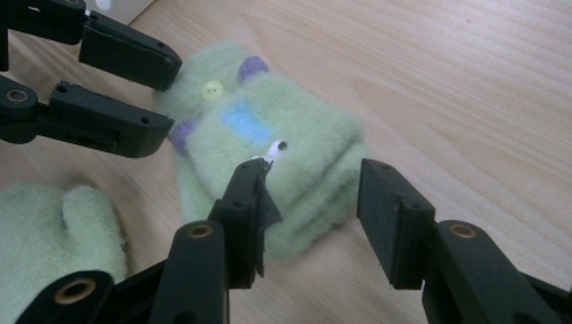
Depth to the surface at <53, 68>, please.
A. 194mm
B. 103mm
A.

Depth to the surface at <146, 209>, please.
A. 144mm
B. 225mm
C. 353mm
A.

Depth to the surface at <429, 150>, please.
A. 133mm
B. 86mm
A.

